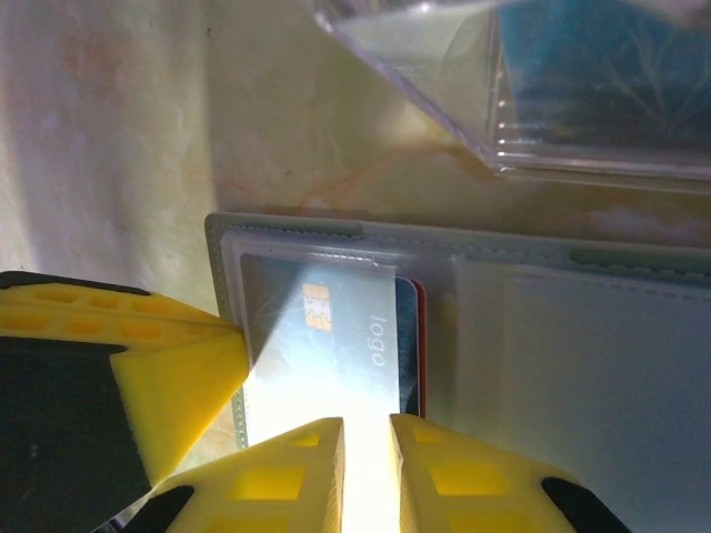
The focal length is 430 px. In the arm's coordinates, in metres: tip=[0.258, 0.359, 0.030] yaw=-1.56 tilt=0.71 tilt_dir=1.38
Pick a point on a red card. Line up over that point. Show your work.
Red card: pixel (420, 345)
Going straight down, the gripper lands at: (389, 417)
Error right in the image ≈ 0.008 m
Error up in the image ≈ 0.021 m
Image right, in the arm's axes = (cos(yaw), sin(yaw)) = (cos(-1.56), sin(-1.56)) = (0.011, -1.000)
Image up, in the arm's axes = (-sin(yaw), cos(yaw)) = (1.000, 0.011)
Move = error right · image right + error up · image up = 0.008 · (0.011, -1.000) + 0.021 · (1.000, 0.011) = (0.021, -0.008) m
Goal = tip + move = (0.258, 0.359) + (0.021, -0.008) = (0.279, 0.351) m
Distance to move = √(0.021² + (-0.008)²) = 0.022 m
Lined up before moving (within 0.02 m)? 0.022 ≥ 0.02, so no
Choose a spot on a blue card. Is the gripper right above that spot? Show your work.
Blue card: pixel (332, 334)
Going straight down, the gripper lands at: (389, 417)
Error right in the image ≈ -0.015 m
Error up in the image ≈ 0.017 m
Image right, in the arm's axes = (cos(yaw), sin(yaw)) = (cos(-1.56), sin(-1.56)) = (0.011, -1.000)
Image up, in the arm's axes = (-sin(yaw), cos(yaw)) = (1.000, 0.011)
Move = error right · image right + error up · image up = -0.015 · (0.011, -1.000) + 0.017 · (1.000, 0.011) = (0.017, 0.015) m
Goal = tip + move = (0.258, 0.359) + (0.017, 0.015) = (0.275, 0.374) m
Distance to move = √(0.017² + 0.015²) = 0.023 m
Lined up (within 0.02 m)? 0.023 ≥ 0.02, so no
